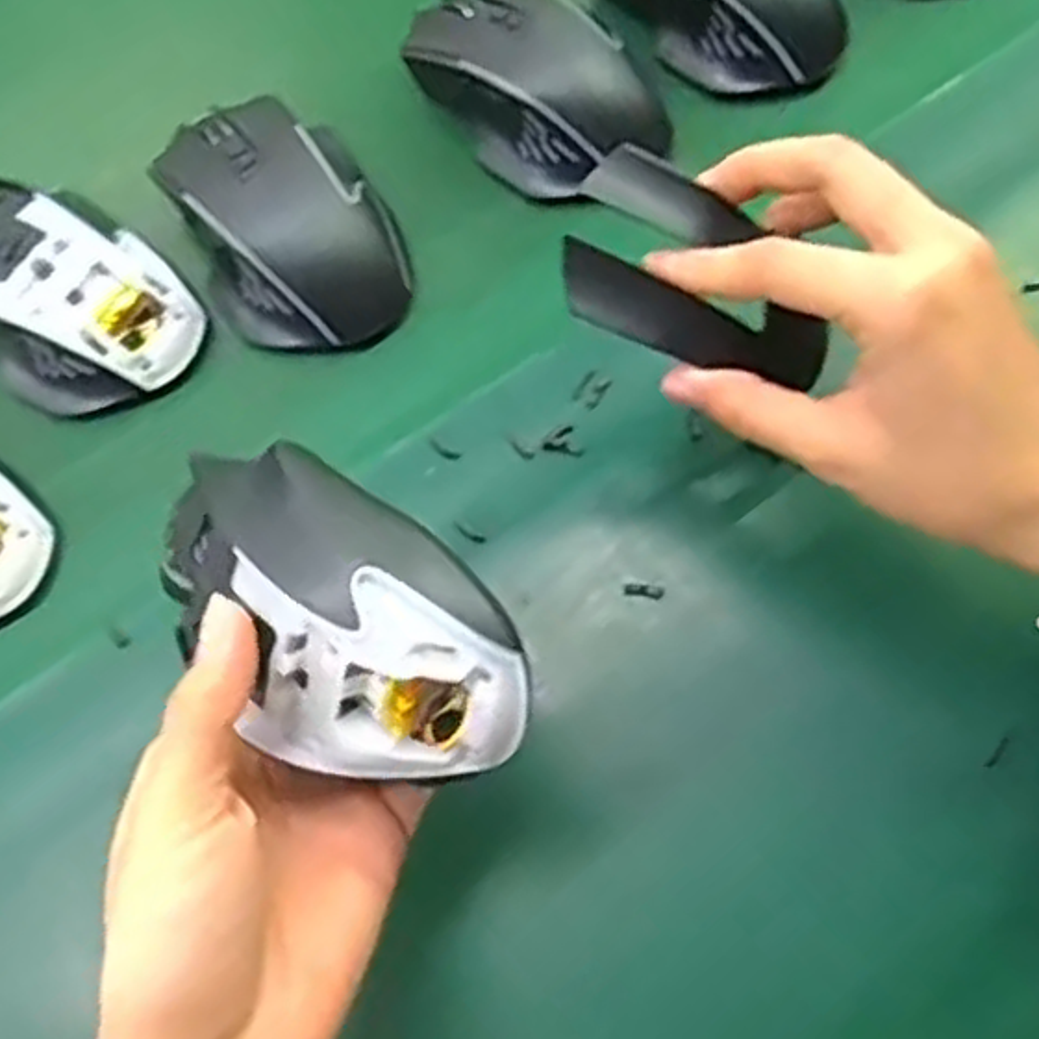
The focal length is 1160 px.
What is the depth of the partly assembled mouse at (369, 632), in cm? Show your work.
Endpoints: (167, 523), (515, 753)
Real span ≈ 10.7 cm
Span in the image = √((515 − 167)² + (753 − 523)²) = 417 px
Depth = focal length × real span / span in the image = 1160 × 10.7 / 417 = 29.8 cm
